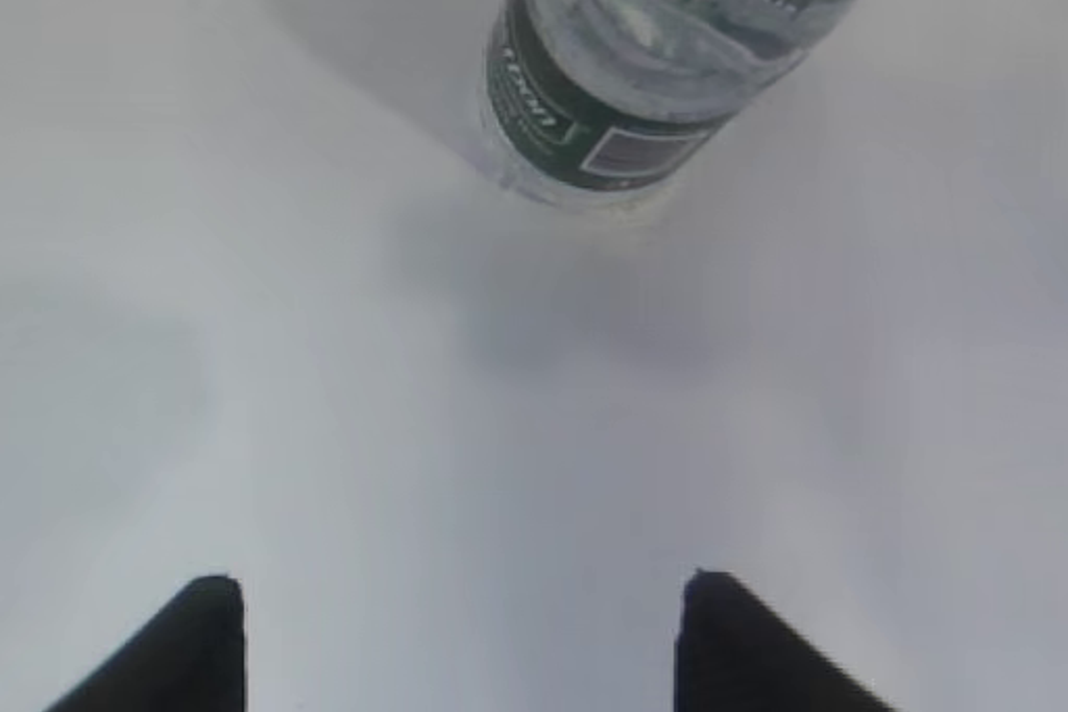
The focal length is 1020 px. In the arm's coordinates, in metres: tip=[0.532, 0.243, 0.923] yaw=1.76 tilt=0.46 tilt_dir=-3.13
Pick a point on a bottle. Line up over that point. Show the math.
Bottle: pixel (647, 24)
Going straight down, the gripper lands at: (405, 545)
Offset right in the image ≈ 0.033 m
Offset up in the image ≈ 0.093 m
Image right, in the arm's axes = (cos(yaw), sin(yaw)) = (cos(1.76), sin(1.76)) = (-0.188, 0.982)
Image up, in the arm's axes = (-sin(yaw), cos(yaw)) = (-0.982, -0.188)
Move = offset right × image right + offset up × image up = 0.033 × (-0.188, 0.982) + 0.093 × (-0.982, -0.188) = (-0.098, 0.015) m
Goal = tip + move = (0.532, 0.243) + (-0.098, 0.015) = (0.434, 0.258) m
Distance to move = √((-0.098)² + 0.015²) = 0.099 m
Already lined up (within 0.02 m)? 0.099 ≥ 0.02, so no
